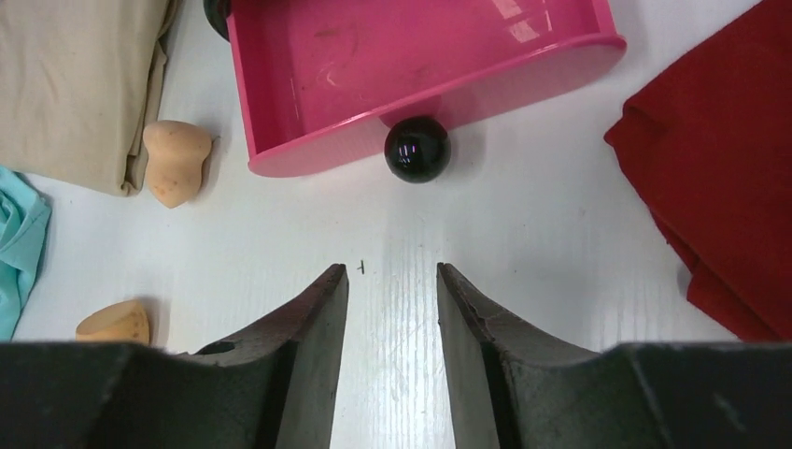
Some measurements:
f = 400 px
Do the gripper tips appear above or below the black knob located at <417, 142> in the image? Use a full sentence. The gripper tips appear below the black knob located at <417, 142> in the image.
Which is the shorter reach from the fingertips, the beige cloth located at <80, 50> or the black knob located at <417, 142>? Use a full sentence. Measured against the beige cloth located at <80, 50> and the black knob located at <417, 142>, the gripper tips sit closer to the black knob.
